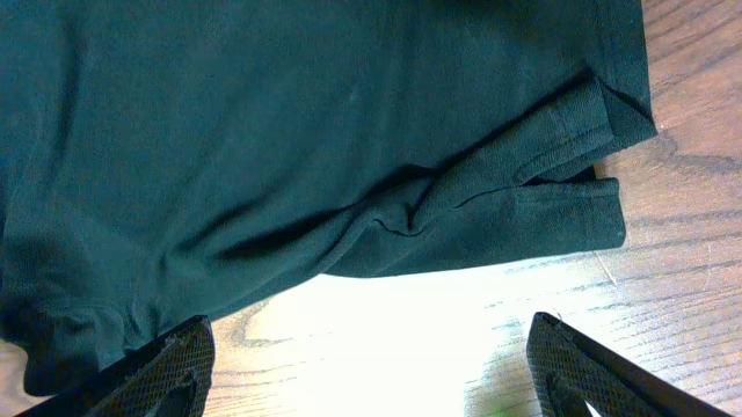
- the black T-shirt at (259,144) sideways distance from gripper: 7.3 cm left
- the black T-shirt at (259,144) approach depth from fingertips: 17.1 cm
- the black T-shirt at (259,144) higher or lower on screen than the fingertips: higher
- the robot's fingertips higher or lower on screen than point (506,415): higher
